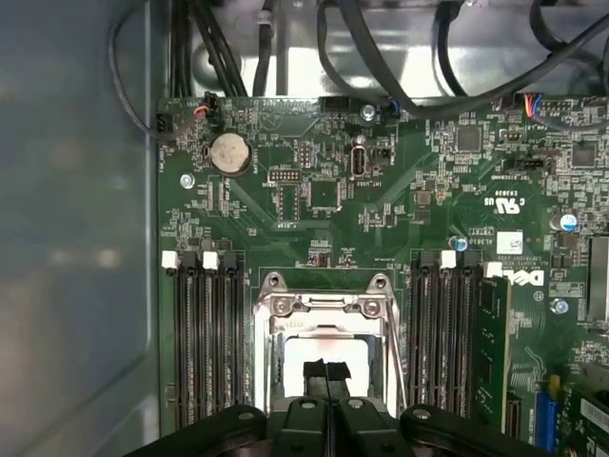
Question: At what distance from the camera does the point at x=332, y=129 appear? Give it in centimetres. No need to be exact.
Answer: 20 centimetres

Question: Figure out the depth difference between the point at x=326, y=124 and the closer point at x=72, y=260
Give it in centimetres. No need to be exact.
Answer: 6 centimetres

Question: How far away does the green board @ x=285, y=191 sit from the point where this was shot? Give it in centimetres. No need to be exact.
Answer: 20 centimetres

